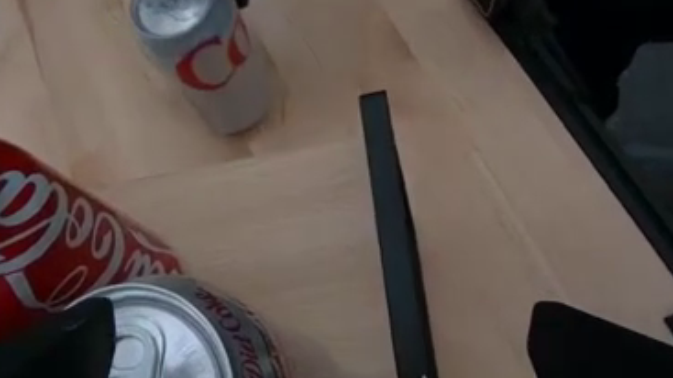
Which is nearest the camera out of the spot at (444, 309) and the spot at (0, 4)? Reply in plain English. The spot at (444, 309) is closest.
Which has the lower depth value, the spot at (398, 177) or the spot at (140, 199)? Reply in plain English. The spot at (398, 177), I think.
Need depth of the spot at (329, 230) from the camera. Reply in plain English. I'd say 25.8cm.
Where along the depth axis is the spot at (349, 281), counting from the camera? Reply in plain English. Roughly 24.9cm from the viewpoint.
Please report the distance between the lens and the spot at (255, 202). Reply in plain English. About 26.8cm.
Judging from the image, how far is the spot at (140, 199) from the spot at (255, 202)? Reply in plain English. Looks like 5.9cm.
What is the distance between the spot at (0, 4) and the spot at (398, 177), measured point to point? Reply in plain English. About 49.4cm, straight-line.
